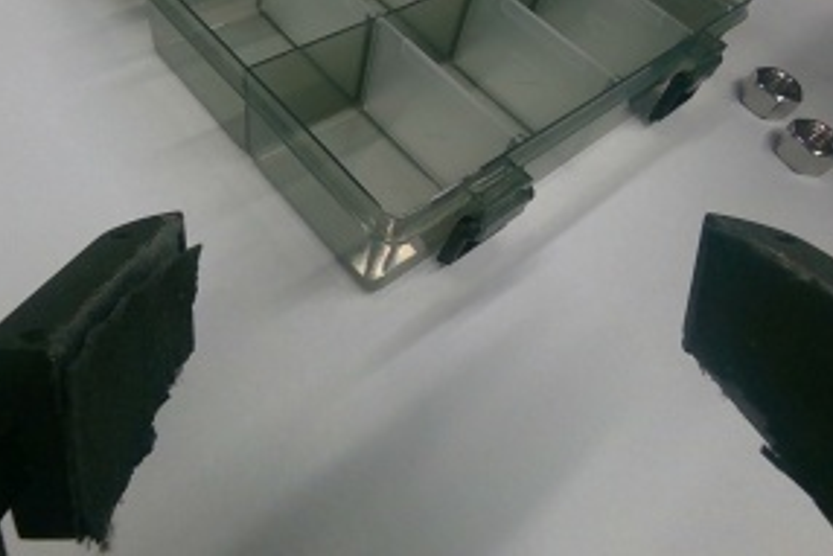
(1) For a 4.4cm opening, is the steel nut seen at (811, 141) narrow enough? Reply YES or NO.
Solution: YES
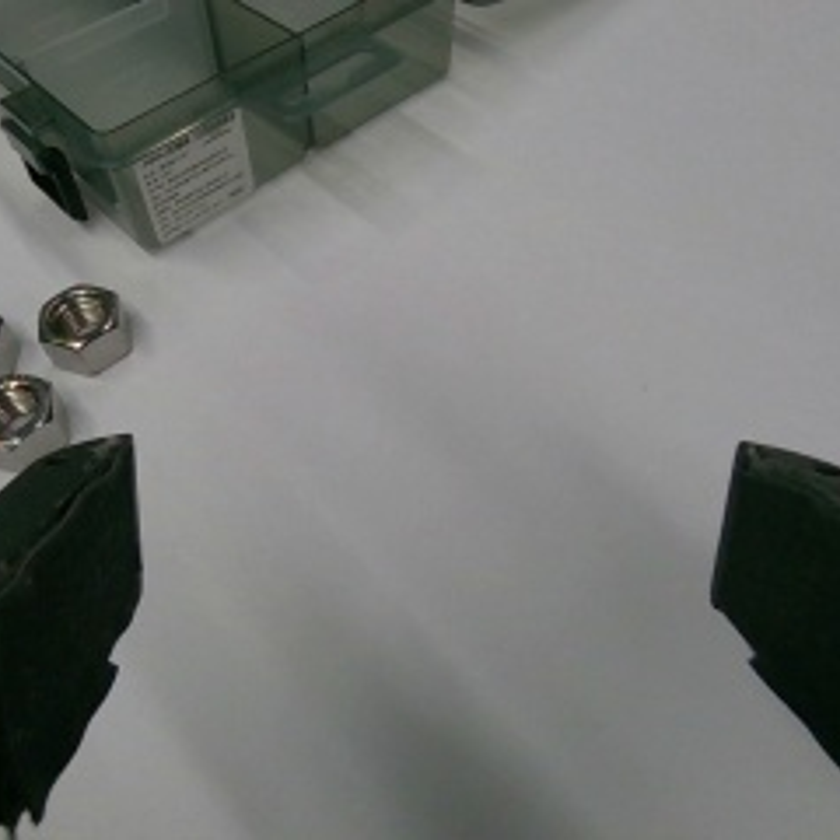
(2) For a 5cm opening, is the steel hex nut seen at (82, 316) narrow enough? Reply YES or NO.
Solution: YES
